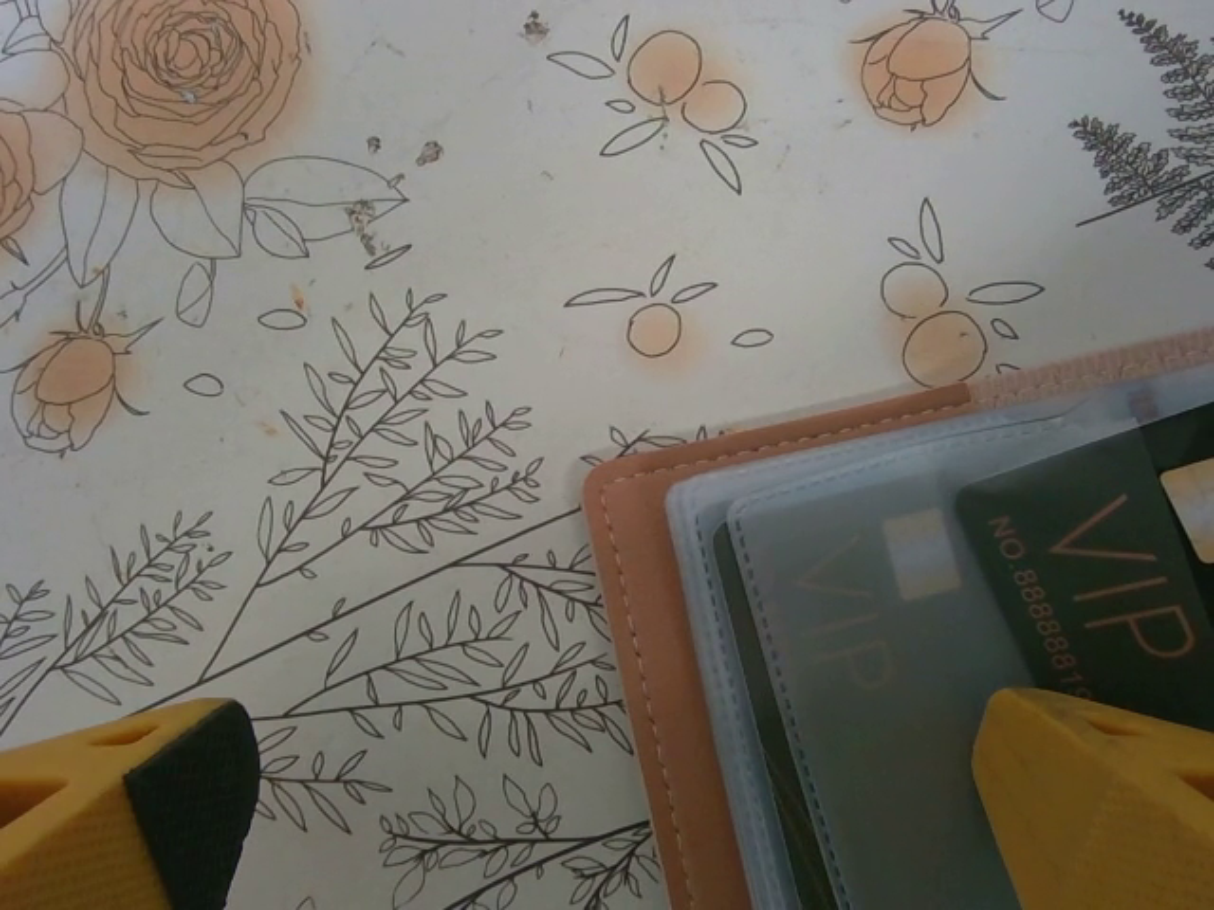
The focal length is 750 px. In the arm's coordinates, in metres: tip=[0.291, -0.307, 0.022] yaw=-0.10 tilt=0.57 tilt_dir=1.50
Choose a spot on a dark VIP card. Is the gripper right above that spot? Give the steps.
Dark VIP card: pixel (778, 768)
Going straight down, the gripper lands at: (616, 709)
Error right in the picture ≈ 0.023 m
Error up in the picture ≈ -0.007 m
Picture right, in the arm's axes = (cos(yaw), sin(yaw)) = (cos(-0.10), sin(-0.10)) = (0.995, -0.100)
Picture up, in the arm's axes = (-sin(yaw), cos(yaw)) = (0.100, 0.995)
Move = error right × picture right + error up × picture up = 0.023 × (0.995, -0.100) + (-0.007) × (0.100, 0.995) = (0.022, -0.009) m
Target = tip + move = (0.291, -0.307) + (0.022, -0.009) = (0.313, -0.316) m
Distance to move = √(0.022² + (-0.009)²) = 0.024 m
Lined up (within 0.02 m)? 0.024 ≥ 0.02, so no
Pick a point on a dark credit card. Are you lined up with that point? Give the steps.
Dark credit card: pixel (1103, 586)
Going straight down, the gripper lands at: (616, 709)
Error right in the picture ≈ 0.060 m
Error up in the picture ≈ 0.018 m
Picture right, in the arm's axes = (cos(yaw), sin(yaw)) = (cos(-0.10), sin(-0.10)) = (0.995, -0.100)
Picture up, in the arm's axes = (-sin(yaw), cos(yaw)) = (0.100, 0.995)
Move = error right × picture right + error up × picture up = 0.060 × (0.995, -0.100) + 0.018 × (0.100, 0.995) = (0.061, 0.012) m
Target = tip + move = (0.291, -0.307) + (0.061, 0.012) = (0.352, -0.295) m
Distance to move = √(0.061² + 0.012²) = 0.062 m
Lined up (within 0.02 m)? 0.062 ≥ 0.02, so no
